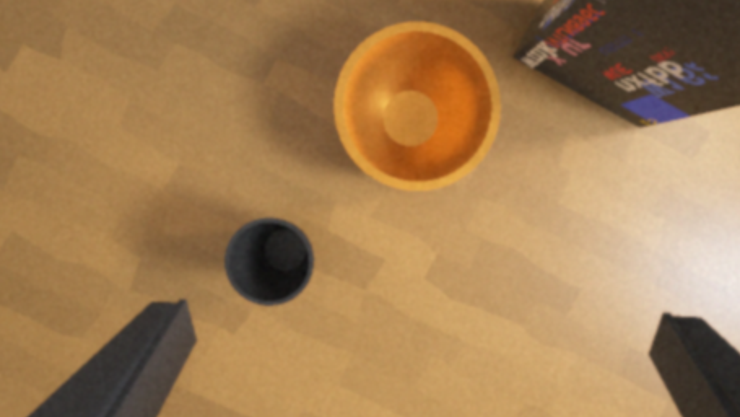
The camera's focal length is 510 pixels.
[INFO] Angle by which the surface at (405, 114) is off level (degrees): 0 degrees
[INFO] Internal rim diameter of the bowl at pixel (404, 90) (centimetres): 8.2 centimetres
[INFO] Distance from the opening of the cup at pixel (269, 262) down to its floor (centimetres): 5.4 centimetres
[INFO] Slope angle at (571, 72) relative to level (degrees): 90 degrees
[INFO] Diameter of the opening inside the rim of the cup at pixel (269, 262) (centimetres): 4.2 centimetres
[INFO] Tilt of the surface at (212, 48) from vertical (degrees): 90 degrees
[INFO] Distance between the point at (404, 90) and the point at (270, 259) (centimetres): 13.7 centimetres
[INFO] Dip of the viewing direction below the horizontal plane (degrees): 88 degrees
